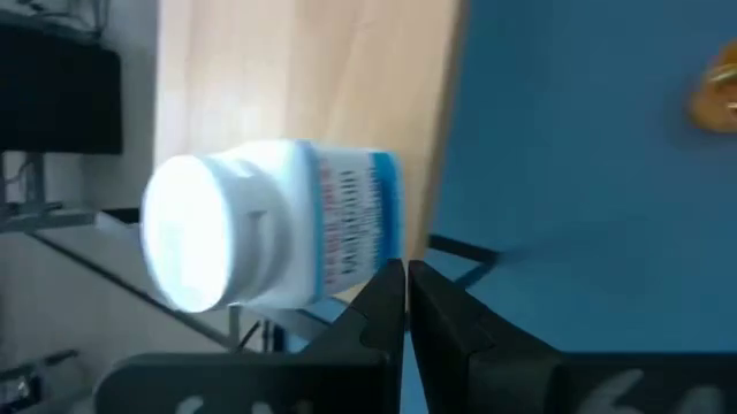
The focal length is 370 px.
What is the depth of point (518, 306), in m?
0.275
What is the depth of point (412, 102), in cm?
14.9
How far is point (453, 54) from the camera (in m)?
0.142
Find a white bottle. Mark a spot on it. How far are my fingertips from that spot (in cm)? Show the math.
Where the fingertips would meet: at (406, 275), depth ~ 11.0 cm
White bottle: at (272, 225), depth ~ 10.1 cm
Ahead = object depth - fingertip depth = 10.1 - 11.0 = -0.9 cm
Right of the fingertips ~ -3.7 cm
Down from the fingertips ~ -1.5 cm
Straight-line distance = sqrt(ahead**2 + right**2 + down**2) = sqrt((-0.9)**2 + (-3.7)**2 + (-1.5)**2) = 4.1 cm
